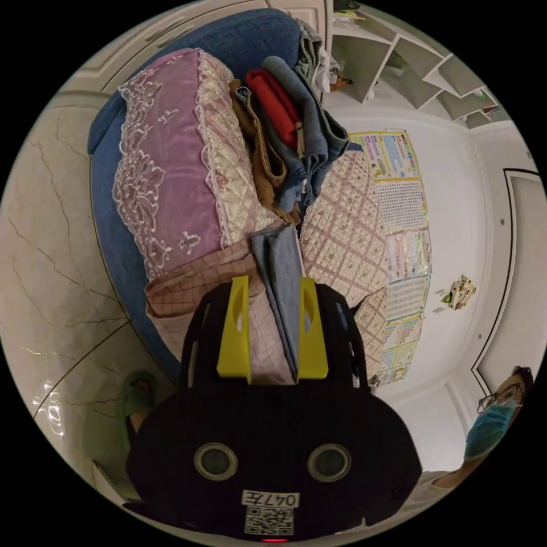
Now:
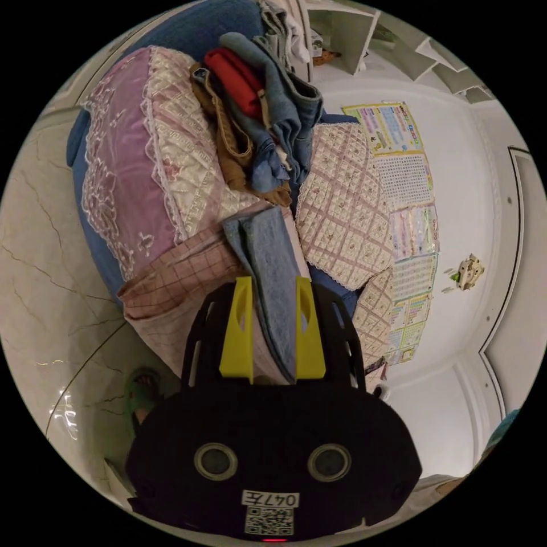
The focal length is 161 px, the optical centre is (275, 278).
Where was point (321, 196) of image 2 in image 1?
[324, 218]
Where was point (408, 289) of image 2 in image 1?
[400, 309]
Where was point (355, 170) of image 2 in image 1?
[356, 195]
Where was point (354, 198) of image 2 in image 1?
[354, 221]
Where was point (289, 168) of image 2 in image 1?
[303, 192]
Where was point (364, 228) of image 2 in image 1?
[362, 249]
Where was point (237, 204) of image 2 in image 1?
[266, 219]
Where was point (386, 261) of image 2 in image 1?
[381, 281]
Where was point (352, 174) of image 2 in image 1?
[354, 199]
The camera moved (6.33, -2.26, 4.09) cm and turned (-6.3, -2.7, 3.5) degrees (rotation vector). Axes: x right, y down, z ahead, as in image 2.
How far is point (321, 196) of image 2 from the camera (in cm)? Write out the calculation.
In image 1: (324, 218)
Lens distortion: too large to triangulate
Estimated depth ≈ 82.7 cm
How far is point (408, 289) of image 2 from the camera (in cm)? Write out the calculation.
In image 1: (400, 309)
Lens distortion: too large to triangulate
Estimated depth ≈ 165.4 cm
